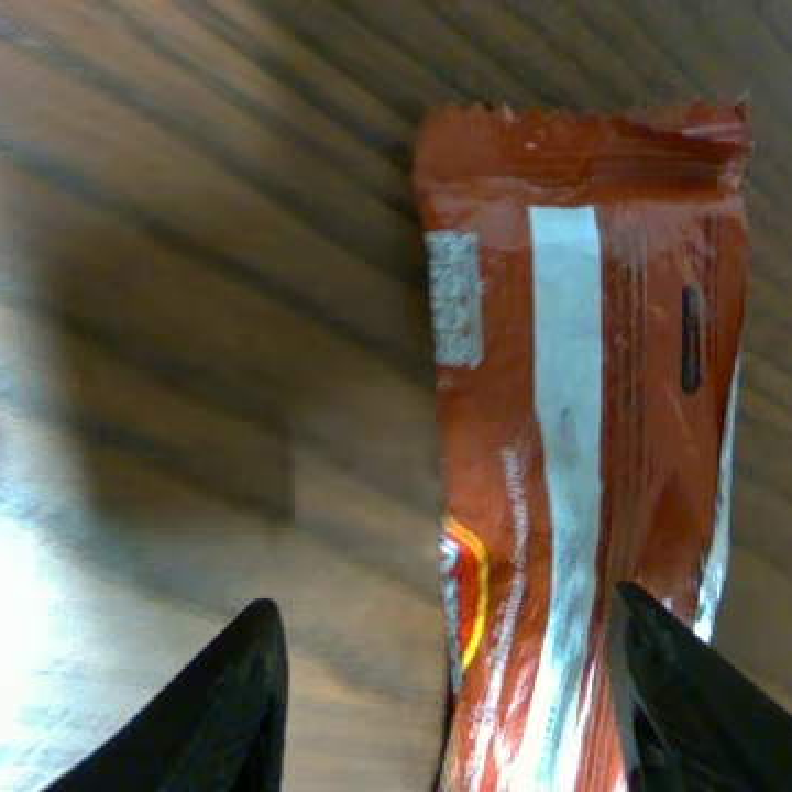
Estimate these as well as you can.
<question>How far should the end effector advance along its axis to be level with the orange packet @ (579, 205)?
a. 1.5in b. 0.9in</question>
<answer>a. 1.5in</answer>
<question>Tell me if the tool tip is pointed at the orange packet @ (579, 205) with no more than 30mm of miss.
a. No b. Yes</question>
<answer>a. No</answer>
